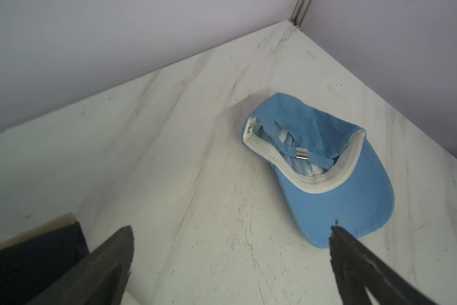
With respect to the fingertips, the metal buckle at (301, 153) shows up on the right side of the frame.
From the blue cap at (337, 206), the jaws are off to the left as seen in the photo.
